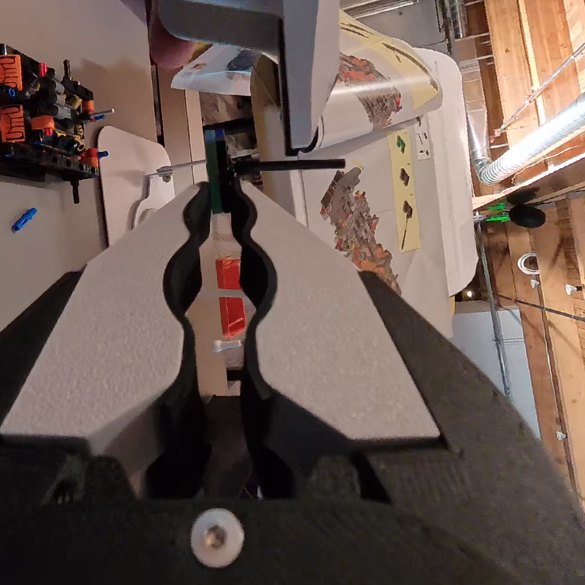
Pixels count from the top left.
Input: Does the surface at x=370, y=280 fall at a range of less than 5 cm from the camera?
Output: no
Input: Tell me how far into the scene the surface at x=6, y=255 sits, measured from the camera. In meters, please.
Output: 0.276 m
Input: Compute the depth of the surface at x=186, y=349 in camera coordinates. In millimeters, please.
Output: 77 mm
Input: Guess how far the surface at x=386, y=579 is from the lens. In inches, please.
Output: 2.1 in
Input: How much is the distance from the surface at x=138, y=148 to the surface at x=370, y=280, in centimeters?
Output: 44.0 cm
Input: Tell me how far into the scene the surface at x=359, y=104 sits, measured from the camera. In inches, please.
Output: 14.9 in
